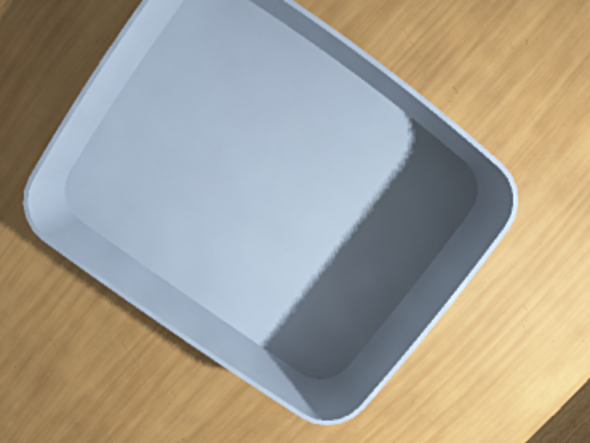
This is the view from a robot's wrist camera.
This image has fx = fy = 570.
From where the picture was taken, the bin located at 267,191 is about 48.8 centimeters away.
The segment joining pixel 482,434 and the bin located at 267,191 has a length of 32.9 centimeters.
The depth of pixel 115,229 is 48.8 centimeters.
